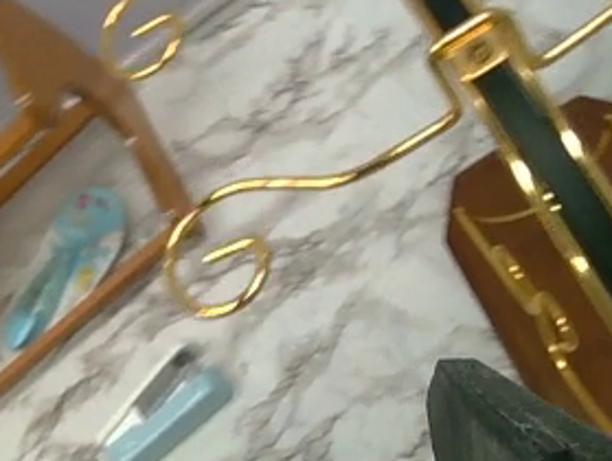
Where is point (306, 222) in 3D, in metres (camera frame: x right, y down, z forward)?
(-0.001, -0.005, 0.615)

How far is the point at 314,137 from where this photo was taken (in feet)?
2.082

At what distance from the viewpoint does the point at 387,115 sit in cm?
61.1

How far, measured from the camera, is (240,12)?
0.713 meters

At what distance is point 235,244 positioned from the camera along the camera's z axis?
61.9 cm

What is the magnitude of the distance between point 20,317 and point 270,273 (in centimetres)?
22.4

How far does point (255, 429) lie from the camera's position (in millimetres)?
579

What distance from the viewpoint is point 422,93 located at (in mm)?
603

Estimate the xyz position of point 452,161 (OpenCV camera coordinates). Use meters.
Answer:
(0.094, -0.044, 0.574)

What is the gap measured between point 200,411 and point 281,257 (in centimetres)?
12.2

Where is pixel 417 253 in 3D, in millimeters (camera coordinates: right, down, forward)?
(71, 15, 565)

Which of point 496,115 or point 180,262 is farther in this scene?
point 180,262

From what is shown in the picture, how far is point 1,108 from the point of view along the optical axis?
60.2 centimetres

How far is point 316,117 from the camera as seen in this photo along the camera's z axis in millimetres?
639

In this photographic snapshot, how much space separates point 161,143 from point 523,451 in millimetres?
627

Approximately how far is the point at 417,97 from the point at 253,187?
0.134 metres

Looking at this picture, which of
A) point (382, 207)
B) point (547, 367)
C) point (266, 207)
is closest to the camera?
point (547, 367)

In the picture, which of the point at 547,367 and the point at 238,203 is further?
the point at 238,203

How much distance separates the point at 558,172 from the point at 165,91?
53.6 cm

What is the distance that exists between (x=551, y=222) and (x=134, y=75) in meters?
0.563

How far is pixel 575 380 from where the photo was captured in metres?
0.470

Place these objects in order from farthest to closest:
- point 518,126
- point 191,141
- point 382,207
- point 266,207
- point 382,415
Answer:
point 191,141, point 266,207, point 382,207, point 382,415, point 518,126
